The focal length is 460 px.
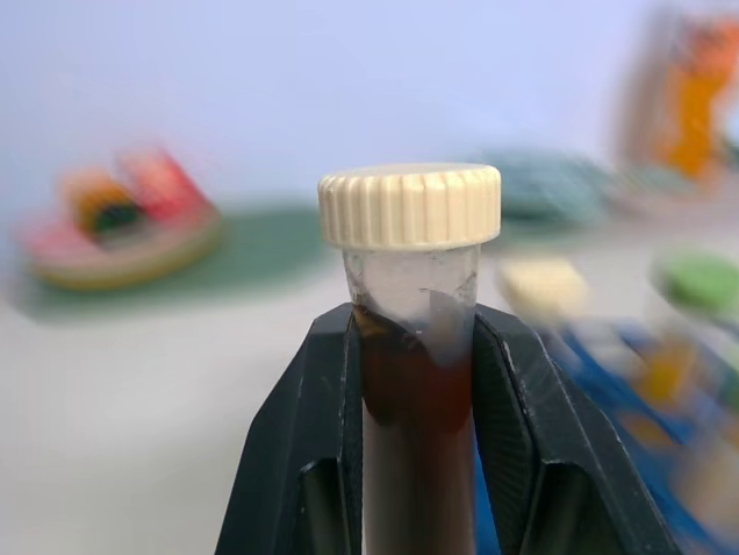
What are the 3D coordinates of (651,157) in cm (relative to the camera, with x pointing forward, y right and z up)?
(54.7, 33.9, 14.4)

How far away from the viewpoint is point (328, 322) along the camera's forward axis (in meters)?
0.086

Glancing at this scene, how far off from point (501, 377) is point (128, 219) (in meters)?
0.477

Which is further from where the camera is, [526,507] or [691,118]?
[691,118]

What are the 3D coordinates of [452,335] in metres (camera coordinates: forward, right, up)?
(0.081, 0.015, -0.010)

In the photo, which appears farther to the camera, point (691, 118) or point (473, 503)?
point (691, 118)

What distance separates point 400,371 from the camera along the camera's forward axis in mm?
82

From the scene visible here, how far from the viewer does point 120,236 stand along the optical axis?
452mm

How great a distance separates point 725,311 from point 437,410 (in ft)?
0.546

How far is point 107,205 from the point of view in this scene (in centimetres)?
45.8

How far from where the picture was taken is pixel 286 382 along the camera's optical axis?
0.071 metres

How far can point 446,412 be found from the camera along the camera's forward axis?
0.276ft

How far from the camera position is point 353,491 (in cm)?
6.4

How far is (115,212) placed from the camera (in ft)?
1.502

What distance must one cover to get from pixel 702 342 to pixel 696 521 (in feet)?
0.237

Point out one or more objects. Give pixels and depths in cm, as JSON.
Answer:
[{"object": "ribbed cream cap", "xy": [410, 204], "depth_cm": 7.1}]

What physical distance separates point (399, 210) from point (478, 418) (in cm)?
4.1

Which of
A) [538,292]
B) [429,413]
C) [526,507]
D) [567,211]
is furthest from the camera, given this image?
[567,211]
